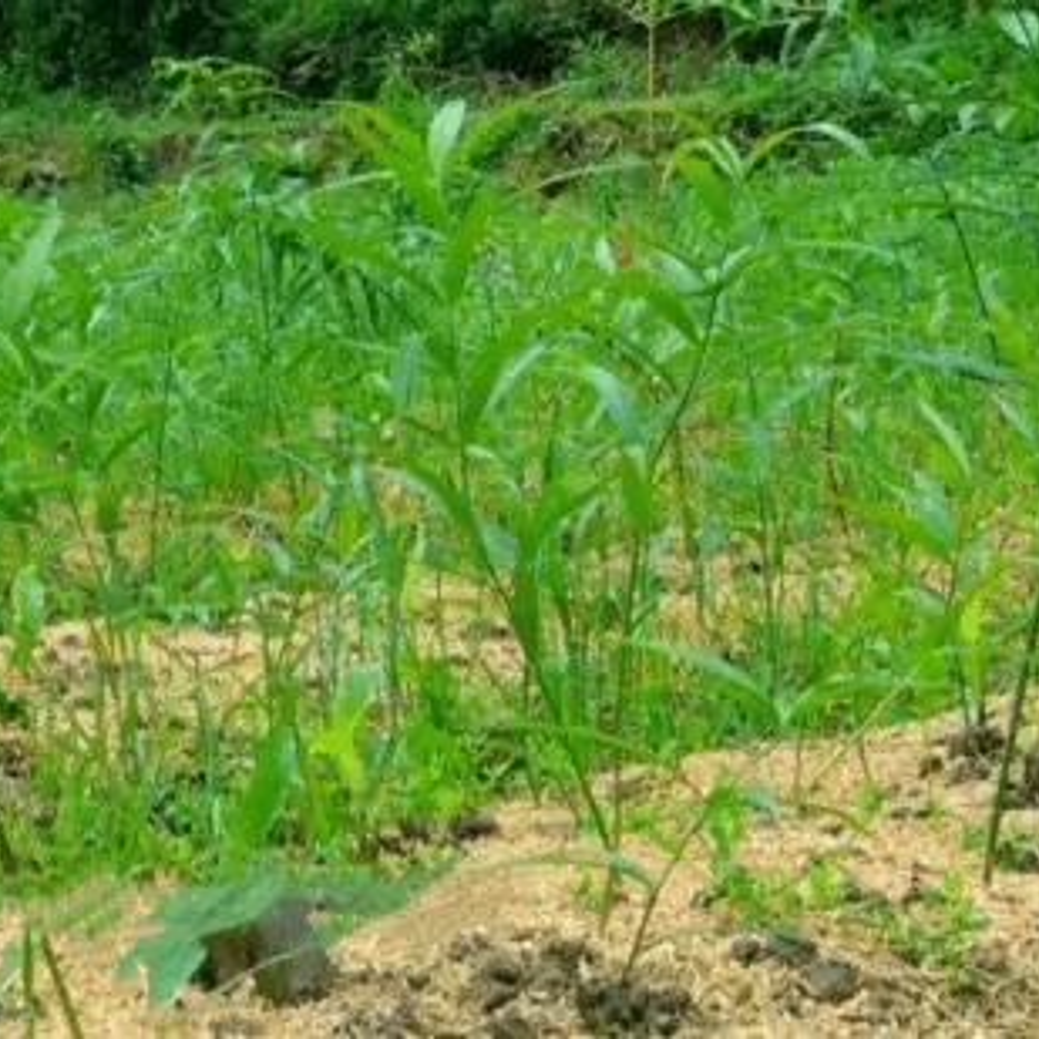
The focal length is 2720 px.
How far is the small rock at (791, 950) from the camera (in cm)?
208.5
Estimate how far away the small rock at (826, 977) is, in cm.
203.9
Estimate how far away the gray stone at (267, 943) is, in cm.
205.9
